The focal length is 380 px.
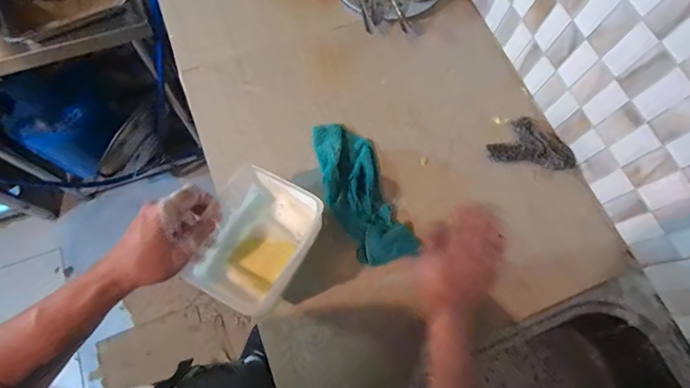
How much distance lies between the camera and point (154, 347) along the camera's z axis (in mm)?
1368

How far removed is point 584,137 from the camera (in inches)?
24.51

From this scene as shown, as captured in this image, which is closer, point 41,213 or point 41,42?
point 41,42

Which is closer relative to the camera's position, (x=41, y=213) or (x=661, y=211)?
(x=661, y=211)

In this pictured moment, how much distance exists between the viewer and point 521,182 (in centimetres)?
65.3

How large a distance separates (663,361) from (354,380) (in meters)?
0.486

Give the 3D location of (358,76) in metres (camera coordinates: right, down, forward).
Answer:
(0.026, -0.221, 0.715)

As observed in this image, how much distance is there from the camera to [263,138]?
2.127 ft

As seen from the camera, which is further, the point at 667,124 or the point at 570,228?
the point at 570,228

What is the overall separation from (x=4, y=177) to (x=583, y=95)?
1.572m

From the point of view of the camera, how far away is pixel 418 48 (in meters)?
0.719

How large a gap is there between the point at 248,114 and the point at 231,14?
22.7 centimetres

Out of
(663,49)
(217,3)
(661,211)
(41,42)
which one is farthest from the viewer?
(41,42)

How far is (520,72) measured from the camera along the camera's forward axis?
70.1cm

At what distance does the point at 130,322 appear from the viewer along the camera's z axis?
1359 millimetres

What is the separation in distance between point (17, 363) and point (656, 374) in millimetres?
844

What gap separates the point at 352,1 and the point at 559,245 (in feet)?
1.906

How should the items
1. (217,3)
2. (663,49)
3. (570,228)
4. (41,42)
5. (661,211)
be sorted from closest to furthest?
1. (663,49)
2. (661,211)
3. (570,228)
4. (217,3)
5. (41,42)

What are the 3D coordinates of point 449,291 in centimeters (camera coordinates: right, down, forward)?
(15.4, 14.3, 55.9)

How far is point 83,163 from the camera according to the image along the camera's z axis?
1267 millimetres

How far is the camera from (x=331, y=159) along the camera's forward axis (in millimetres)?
625

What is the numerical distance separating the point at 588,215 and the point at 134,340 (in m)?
1.452

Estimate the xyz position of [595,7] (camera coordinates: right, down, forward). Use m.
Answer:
(0.353, -0.263, 0.536)
